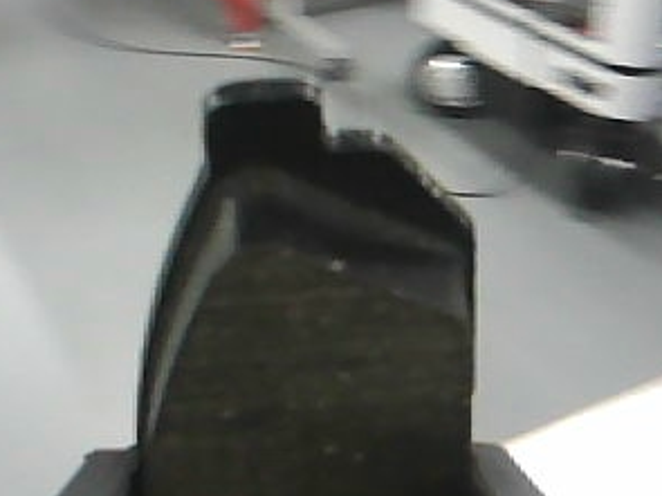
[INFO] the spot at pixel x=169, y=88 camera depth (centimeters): 276.9
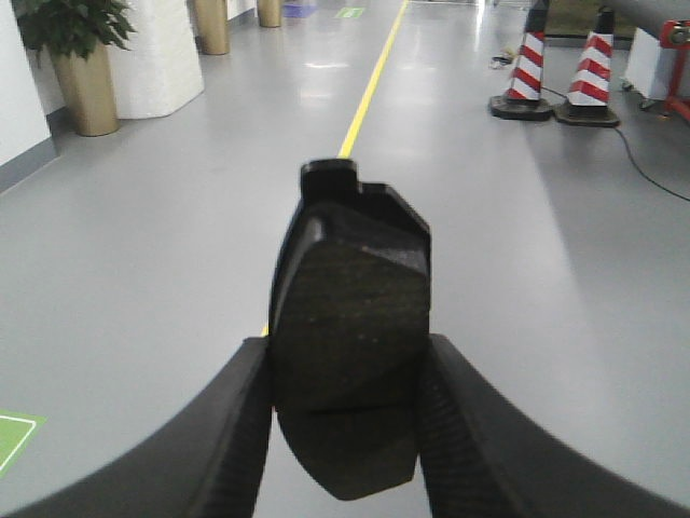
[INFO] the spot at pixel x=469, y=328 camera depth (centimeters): 169.2
